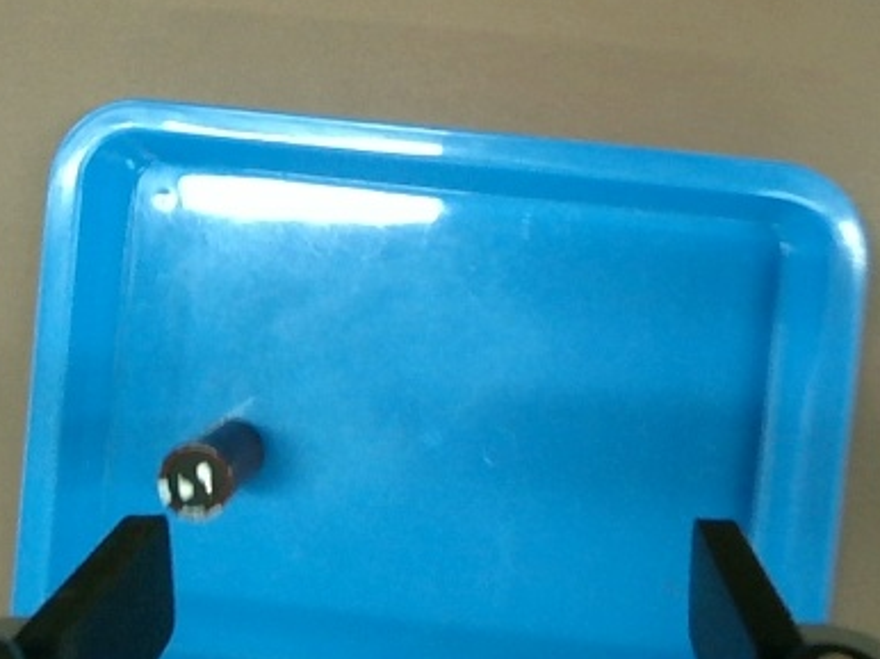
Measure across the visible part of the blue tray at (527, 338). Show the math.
Physical size: about 33.5 cm
Opposite edges: (27, 411), (840, 490)
Size in pixels = sqrt((840 - 27)^2 + (490 - 411)^2) = 817 px
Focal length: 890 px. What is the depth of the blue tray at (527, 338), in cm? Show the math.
Depth = focal length * physical size / size in pixels = 890 * 33.5 / 817 = 36.5 cm
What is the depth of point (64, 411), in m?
0.37
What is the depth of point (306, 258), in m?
0.39
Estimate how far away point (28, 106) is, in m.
0.39
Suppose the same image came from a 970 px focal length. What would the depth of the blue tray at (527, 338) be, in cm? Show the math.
Depth = focal length * physical size / size in pixels = 970 * 33.5 / 817 = 39.8 cm
